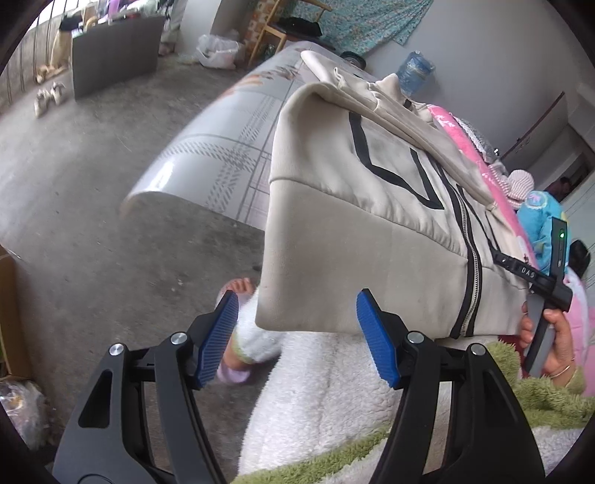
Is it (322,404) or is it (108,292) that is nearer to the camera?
(322,404)

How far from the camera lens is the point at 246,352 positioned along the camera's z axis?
15.43 inches

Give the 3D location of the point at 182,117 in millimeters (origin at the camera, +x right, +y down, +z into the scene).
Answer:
(-520, -534, 817)

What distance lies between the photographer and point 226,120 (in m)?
0.165

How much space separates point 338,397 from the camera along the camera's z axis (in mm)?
144

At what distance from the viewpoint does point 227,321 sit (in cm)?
9.4

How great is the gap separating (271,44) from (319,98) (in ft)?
6.091

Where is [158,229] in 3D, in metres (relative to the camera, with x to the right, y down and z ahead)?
(-0.403, -0.023, 0.566)

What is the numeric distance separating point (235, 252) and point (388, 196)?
540 mm

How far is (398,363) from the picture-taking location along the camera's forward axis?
64mm

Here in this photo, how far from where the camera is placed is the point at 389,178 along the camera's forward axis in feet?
0.662

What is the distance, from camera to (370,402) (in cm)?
13.4

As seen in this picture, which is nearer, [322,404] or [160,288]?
[322,404]

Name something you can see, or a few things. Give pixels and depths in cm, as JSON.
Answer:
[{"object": "grey patterned mattress", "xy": [223, 149], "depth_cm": 14.6}]

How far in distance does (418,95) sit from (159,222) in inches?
93.47

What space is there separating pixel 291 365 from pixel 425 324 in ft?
0.421

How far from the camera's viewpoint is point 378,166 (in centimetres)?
20.7

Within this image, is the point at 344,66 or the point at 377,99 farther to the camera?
the point at 344,66
